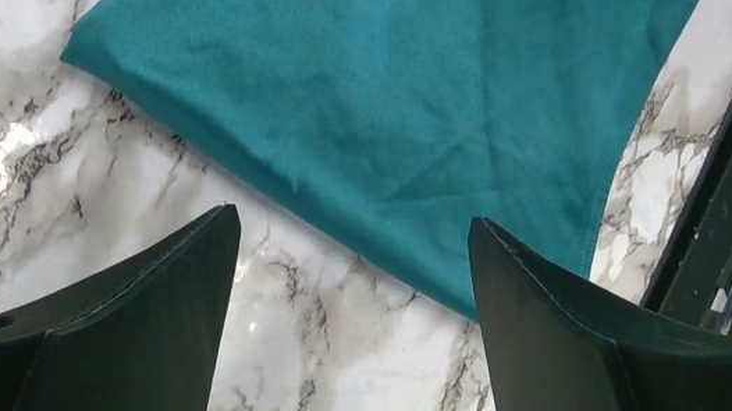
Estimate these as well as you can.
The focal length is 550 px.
### How far is it, along the gripper's heading, from the fingertips to the cloth seen at (x=414, y=22), in cm?
Approximately 11.7 cm.

### Sideways, where's the cloth seen at (x=414, y=22) compared to the fingertips, in cm?
Roughly 2.4 cm to the right for the cloth seen at (x=414, y=22).

### How distant is the marble seen at (x=351, y=383) from the gripper fingertips, in cm?
That's about 12.0 cm.

